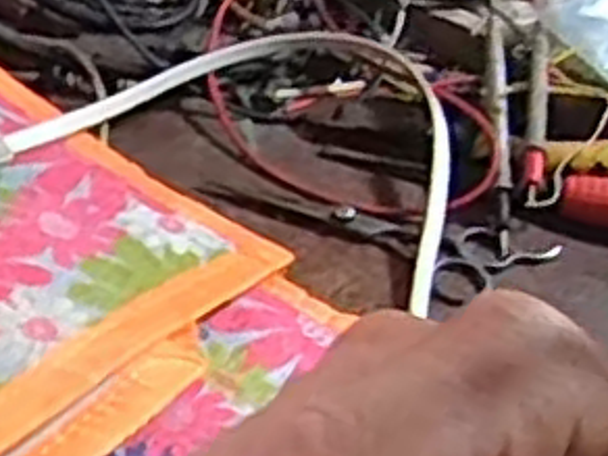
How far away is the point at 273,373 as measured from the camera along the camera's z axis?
47.1cm

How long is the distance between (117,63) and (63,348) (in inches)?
8.50

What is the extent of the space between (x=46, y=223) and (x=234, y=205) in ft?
0.319

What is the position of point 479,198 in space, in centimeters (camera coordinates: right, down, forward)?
(8.1, -1.3, 56.8)

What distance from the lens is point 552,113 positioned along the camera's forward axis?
1.971 feet

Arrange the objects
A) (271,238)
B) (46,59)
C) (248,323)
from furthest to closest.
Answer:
(46,59), (271,238), (248,323)

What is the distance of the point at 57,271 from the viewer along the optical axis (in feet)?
1.516

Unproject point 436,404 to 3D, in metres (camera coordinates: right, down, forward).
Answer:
(0.018, 0.025, 0.172)

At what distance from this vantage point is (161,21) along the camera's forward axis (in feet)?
2.157

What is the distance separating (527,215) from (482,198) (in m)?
0.022

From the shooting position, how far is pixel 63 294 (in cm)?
45.2

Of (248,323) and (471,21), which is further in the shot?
(471,21)

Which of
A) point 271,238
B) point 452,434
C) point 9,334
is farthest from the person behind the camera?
point 271,238

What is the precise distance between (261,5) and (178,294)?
241 millimetres

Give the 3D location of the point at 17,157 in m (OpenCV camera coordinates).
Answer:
(-0.118, -0.029, 0.518)

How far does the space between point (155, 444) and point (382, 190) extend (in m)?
0.198

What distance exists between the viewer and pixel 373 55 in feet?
2.041

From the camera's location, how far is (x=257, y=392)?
460 millimetres

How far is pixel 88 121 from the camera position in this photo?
22.02 inches

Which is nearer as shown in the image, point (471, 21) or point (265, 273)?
point (265, 273)

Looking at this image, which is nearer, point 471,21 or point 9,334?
point 9,334

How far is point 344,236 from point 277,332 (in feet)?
0.256

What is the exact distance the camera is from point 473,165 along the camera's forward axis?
58.8 cm
